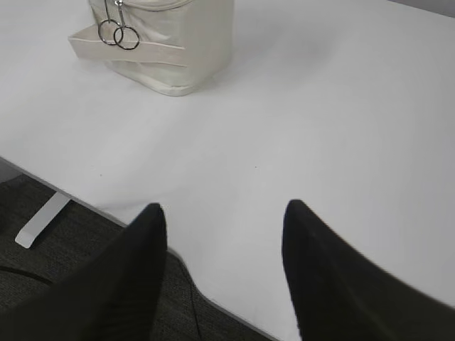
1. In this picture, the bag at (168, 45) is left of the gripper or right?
left
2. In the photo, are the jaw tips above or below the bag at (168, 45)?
below
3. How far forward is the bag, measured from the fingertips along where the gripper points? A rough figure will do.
33 cm
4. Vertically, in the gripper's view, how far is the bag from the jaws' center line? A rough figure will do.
up 2 cm
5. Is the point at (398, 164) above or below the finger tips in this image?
above
